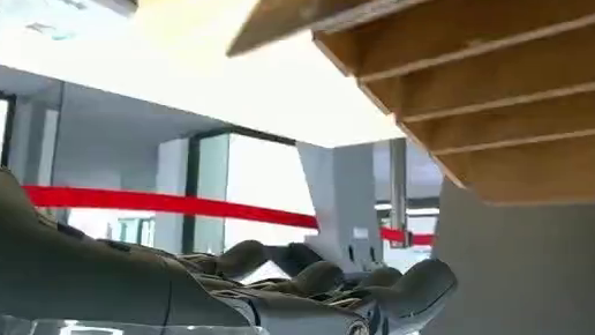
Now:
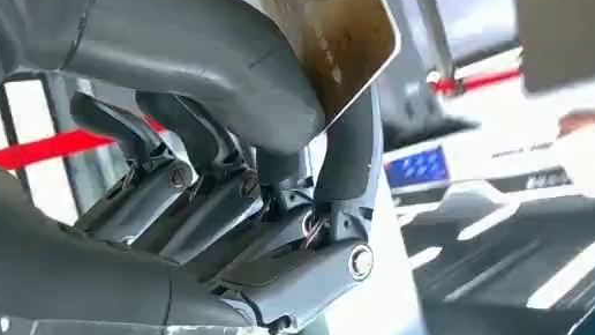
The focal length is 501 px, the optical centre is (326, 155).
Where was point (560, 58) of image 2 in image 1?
out of view
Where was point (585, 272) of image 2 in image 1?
out of view
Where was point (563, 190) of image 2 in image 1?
out of view
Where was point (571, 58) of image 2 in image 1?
out of view
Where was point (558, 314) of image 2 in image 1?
out of view
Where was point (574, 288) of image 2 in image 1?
out of view
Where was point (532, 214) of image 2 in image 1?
out of view
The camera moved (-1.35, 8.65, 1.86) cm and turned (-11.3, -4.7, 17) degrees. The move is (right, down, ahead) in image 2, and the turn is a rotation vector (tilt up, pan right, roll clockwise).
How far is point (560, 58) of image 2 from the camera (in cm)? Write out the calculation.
Same point in image 1: out of view, so can't triangulate
Depth ≈ 28.5 cm
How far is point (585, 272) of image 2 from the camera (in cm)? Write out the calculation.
Same point in image 1: out of view, so can't triangulate
Depth ≈ 455.4 cm
